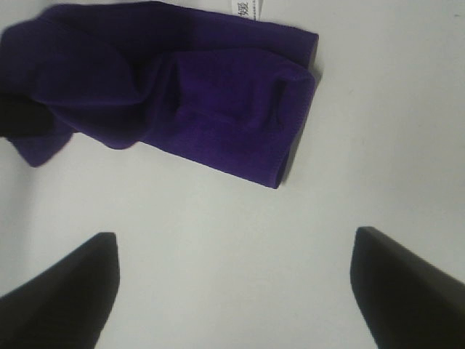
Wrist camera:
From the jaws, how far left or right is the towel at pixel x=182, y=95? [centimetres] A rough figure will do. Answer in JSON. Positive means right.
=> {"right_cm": -4}
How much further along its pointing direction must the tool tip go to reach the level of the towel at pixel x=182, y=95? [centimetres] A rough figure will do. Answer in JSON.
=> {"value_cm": 22}
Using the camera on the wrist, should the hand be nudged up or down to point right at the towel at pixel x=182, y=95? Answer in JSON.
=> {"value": "up"}
